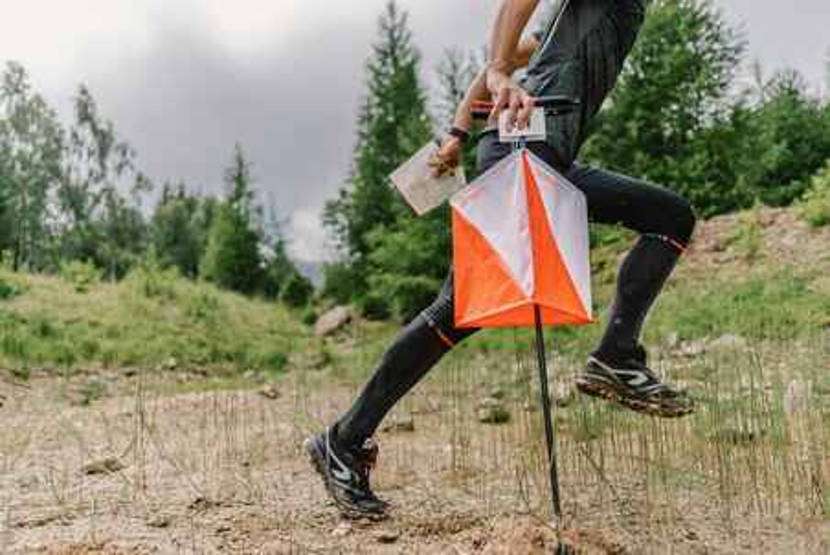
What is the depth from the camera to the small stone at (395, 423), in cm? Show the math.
Edges: (380, 429), (415, 427)
Physical size across the view ≈ 18.9 cm
Size in the image = √((415 - 380)² + (429 - 427)²) = 35 px
Focal length ≈ 710 px
Distance = focal length × physical size / size in the image = 710 × 18.9 / 35 = 383.4 cm
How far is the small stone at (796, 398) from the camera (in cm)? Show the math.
Edges: (796, 379), (796, 412)
Physical size across the view ≈ 14.8 cm
Size in the image = 412 - 379 = 33 px
Distance = focal length × physical size / size in the image = 710 × 14.8 / 33 = 318.4 cm
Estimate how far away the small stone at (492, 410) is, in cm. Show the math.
Edges: (477, 414), (511, 414)
Physical size across the view ≈ 18.6 cm
Size in the image = 511 - 477 = 34 px
Distance = focal length × physical size / size in the image = 710 × 18.6 / 34 = 388.4 cm
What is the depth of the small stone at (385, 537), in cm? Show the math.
Edges: (374, 537), (399, 537)
Physical size across the view ≈ 6.8 cm
Size in the image = 399 - 374 = 25 px
Distance = focal length × physical size / size in the image = 710 × 6.8 / 25 = 193.1 cm
